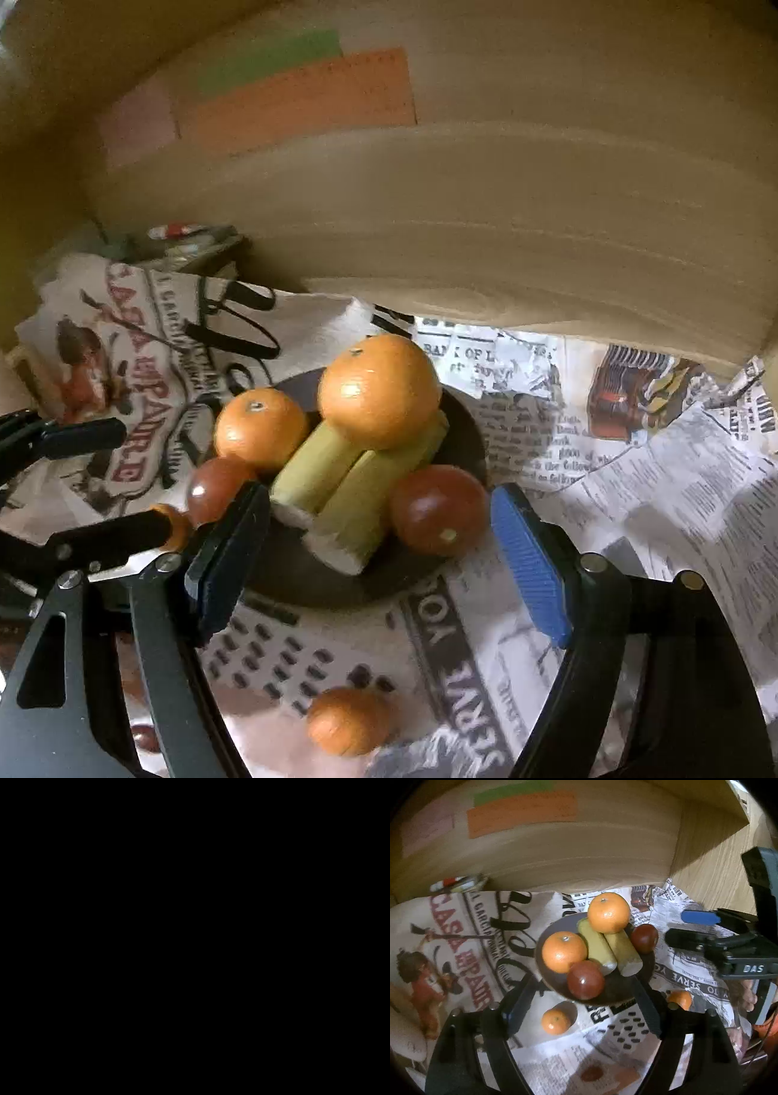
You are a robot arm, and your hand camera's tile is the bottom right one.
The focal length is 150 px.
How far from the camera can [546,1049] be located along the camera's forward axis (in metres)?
0.139

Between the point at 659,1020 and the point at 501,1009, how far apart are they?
8.7cm

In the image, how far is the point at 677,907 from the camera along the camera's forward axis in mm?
391

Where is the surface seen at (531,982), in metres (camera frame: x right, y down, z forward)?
(-0.039, 0.034, 0.100)

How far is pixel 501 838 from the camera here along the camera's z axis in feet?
0.633

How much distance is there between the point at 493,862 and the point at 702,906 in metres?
0.515

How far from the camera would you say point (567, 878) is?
30.7 centimetres

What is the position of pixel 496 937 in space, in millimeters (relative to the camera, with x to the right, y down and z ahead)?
(-133, 3, 198)

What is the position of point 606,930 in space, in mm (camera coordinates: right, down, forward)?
(32, -9, 218)

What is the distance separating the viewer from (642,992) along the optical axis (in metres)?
0.090

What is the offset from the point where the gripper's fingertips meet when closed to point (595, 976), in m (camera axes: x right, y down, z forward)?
(0.013, 0.011, 0.033)

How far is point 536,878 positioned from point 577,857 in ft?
0.309

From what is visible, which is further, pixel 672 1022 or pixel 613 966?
pixel 613 966

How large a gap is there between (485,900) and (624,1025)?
249 millimetres

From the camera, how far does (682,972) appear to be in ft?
0.734

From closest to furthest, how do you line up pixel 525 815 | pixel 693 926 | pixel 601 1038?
1. pixel 601 1038
2. pixel 525 815
3. pixel 693 926

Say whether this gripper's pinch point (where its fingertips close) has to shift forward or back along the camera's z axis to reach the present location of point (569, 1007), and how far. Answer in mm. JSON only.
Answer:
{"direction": "forward", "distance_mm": 53}

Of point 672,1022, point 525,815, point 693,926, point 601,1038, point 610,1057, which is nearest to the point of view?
point 672,1022

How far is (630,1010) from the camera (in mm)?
181

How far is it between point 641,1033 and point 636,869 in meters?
0.369

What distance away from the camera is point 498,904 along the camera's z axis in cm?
18.3

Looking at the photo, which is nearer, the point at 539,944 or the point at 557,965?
the point at 557,965

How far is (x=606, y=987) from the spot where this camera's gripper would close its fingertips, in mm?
83

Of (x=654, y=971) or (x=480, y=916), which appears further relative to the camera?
(x=654, y=971)

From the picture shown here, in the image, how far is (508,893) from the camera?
0.193m

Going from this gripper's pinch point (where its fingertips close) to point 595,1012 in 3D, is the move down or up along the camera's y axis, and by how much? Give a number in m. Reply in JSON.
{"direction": "down", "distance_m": 0.068}

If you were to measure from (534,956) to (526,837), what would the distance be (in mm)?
214
